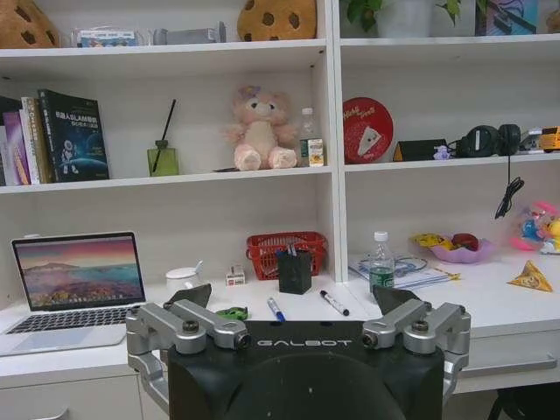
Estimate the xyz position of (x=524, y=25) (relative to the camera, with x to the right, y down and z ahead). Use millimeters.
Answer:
(761, -573, 1041)

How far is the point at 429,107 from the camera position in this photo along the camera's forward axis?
1212mm

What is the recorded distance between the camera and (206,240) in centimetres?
120.4

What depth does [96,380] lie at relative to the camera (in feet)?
2.120

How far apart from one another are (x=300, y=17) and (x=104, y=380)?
3.394ft

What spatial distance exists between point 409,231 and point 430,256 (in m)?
0.116

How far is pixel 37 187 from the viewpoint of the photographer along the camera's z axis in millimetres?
905

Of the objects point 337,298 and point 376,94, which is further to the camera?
point 376,94

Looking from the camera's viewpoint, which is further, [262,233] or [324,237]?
[262,233]

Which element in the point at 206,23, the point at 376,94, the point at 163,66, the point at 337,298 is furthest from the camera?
the point at 376,94

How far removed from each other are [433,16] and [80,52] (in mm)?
1080

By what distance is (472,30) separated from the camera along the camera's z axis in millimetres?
1152

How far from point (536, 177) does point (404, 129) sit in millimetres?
558

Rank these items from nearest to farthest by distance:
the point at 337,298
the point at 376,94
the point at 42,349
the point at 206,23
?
the point at 42,349
the point at 337,298
the point at 206,23
the point at 376,94

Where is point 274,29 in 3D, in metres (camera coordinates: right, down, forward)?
(-0.006, -0.546, 1.012)

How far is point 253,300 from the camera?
92.5cm

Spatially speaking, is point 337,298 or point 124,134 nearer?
point 337,298

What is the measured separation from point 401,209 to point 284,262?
55.6 centimetres

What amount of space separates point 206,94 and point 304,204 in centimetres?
50.4

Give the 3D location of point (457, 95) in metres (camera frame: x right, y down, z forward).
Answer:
(0.647, -0.418, 1.214)

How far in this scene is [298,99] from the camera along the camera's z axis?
3.826ft

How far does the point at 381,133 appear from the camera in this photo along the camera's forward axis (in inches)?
44.69

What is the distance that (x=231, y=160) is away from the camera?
116.8cm
